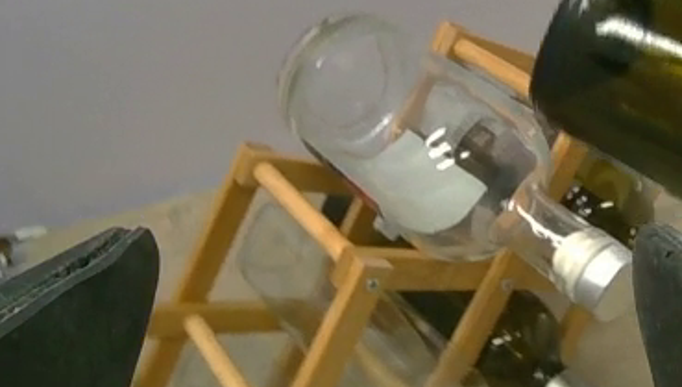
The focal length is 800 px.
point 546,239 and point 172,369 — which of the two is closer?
point 546,239

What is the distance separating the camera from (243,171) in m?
0.461

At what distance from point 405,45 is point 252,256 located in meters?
0.178

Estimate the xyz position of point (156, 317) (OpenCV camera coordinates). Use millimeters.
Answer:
(-105, 70, 483)

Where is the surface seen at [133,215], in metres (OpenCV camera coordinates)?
(-0.205, 0.020, 0.833)

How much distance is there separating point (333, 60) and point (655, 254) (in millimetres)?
339

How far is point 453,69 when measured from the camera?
43.4 centimetres

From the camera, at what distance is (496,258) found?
0.448 m

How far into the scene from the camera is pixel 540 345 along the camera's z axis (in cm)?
49.4

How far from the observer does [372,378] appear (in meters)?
0.451

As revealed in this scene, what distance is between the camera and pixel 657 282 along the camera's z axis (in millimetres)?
130

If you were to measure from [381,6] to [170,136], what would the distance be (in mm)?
243

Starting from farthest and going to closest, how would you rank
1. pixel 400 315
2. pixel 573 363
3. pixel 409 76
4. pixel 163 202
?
pixel 163 202 > pixel 573 363 > pixel 400 315 > pixel 409 76

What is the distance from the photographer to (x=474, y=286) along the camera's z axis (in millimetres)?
450

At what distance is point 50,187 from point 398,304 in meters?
0.478

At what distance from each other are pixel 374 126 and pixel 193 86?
363 millimetres

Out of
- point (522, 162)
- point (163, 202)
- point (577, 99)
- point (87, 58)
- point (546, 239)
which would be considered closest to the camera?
point (577, 99)

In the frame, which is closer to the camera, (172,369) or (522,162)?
(522,162)

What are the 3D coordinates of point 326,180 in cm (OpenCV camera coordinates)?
(-0.8, -0.9, 48.6)

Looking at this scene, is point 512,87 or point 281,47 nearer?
point 512,87

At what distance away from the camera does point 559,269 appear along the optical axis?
353mm

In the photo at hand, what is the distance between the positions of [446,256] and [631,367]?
23.7cm

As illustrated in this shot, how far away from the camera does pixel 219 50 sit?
0.729m
